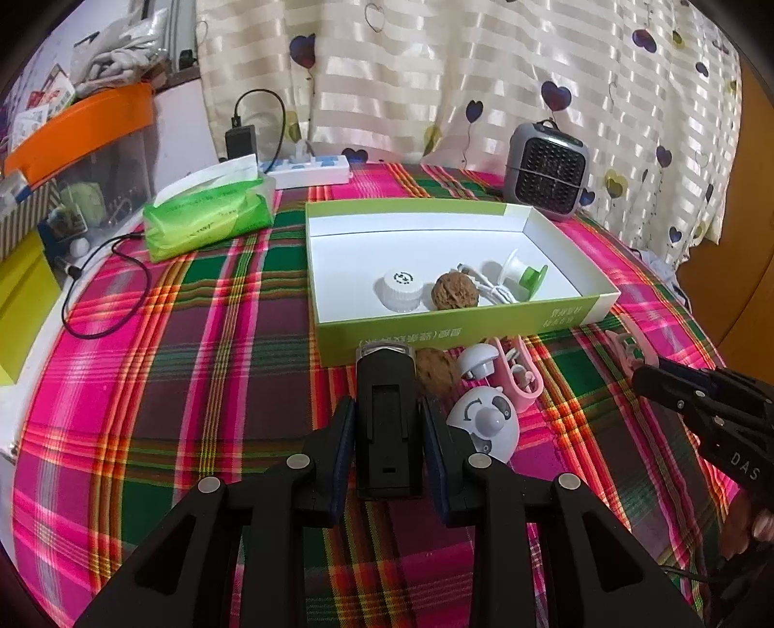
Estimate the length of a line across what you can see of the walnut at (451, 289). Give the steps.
True size ~ 3.0 cm
Edge pixels: (431, 291), (477, 287)
Apparent size = sqrt((477 - 431)**2 + (291 - 287)**2) = 46 px
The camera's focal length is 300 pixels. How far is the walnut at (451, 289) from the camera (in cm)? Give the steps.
Depth = focal length * true size / apparent size = 300 * 3.0 / 46 = 19.6 cm
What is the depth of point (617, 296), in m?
0.195
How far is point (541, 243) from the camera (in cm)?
28.4
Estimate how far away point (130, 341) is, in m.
0.160
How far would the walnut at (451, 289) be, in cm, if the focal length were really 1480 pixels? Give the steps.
Depth = focal length * true size / apparent size = 1480 * 3.0 / 46 = 96.5 cm
